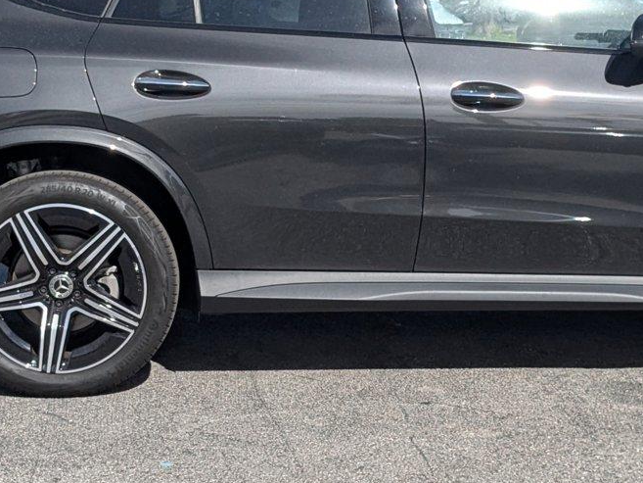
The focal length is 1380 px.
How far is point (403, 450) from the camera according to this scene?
421 cm

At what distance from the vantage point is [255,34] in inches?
184

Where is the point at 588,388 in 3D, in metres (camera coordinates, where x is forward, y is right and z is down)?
(4.81, 0.94, 0.51)

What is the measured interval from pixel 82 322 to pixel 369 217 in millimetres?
1029

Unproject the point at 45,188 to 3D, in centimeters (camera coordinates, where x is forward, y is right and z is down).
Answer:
(460, -91, -18)

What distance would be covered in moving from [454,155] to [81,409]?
1.51 m

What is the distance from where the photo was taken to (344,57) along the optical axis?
15.2 ft

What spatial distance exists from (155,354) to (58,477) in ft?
3.83

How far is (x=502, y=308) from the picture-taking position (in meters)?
4.69

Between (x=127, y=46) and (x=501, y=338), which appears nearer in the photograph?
(x=127, y=46)

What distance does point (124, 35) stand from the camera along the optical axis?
15.3ft

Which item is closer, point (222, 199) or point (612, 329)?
point (222, 199)

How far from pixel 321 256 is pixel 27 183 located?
1006 mm

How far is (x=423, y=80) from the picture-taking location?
4.58 m

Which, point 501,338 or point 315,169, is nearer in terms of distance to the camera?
point 315,169

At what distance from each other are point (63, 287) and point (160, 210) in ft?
1.39

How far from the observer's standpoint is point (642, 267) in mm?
4687

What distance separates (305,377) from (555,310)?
0.95m

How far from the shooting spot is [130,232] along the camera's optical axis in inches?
182

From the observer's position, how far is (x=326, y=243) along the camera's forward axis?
4.66 meters

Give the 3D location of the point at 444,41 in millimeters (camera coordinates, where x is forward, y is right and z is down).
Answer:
(4654, 419, -679)
